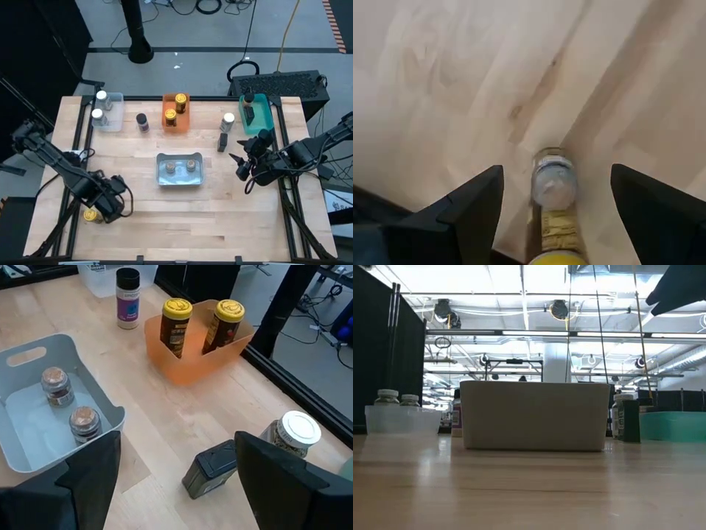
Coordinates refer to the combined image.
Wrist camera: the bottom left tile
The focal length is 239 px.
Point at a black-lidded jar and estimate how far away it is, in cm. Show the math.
Location: (128, 294)
Opposite edges: (116, 298), (139, 298)
Apparent size = 139 − 116 = 23 px
True size ≈ 4.5 cm
Depth = focal length × true size / apparent size = 239 × 4.5 / 23 = 46.8 cm
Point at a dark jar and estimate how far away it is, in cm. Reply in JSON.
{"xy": [213, 471], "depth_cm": 25.6}
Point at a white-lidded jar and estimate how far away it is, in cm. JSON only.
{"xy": [293, 434], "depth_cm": 26.4}
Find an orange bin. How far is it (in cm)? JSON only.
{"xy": [194, 364], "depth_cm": 39.2}
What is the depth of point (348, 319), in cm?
194.8
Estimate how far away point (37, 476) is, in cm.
6.5
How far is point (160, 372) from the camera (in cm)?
44.9
